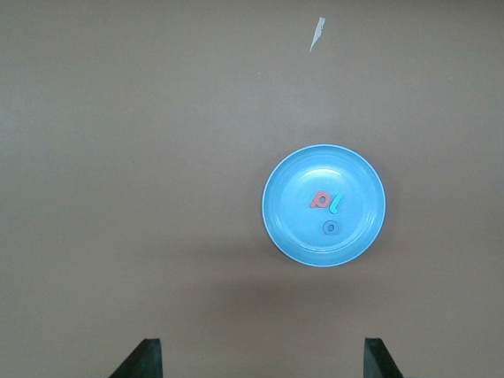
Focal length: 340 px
Teleop question: on the wrist feed, do I drive up or down to aim at the blue plate @ column 323, row 205?
(a) up
(b) down
Answer: (a)
What's the sideways correction so the jaws line up with the blue plate @ column 323, row 205?
(a) 7.1 centimetres to the right
(b) 7.1 centimetres to the left
Answer: (a)
I want to know how far the blue plate @ column 323, row 205 is from the camera.
(a) 56.5 centimetres
(b) 30.4 centimetres
(c) 16.3 centimetres
(d) 105.1 centimetres
Answer: (a)
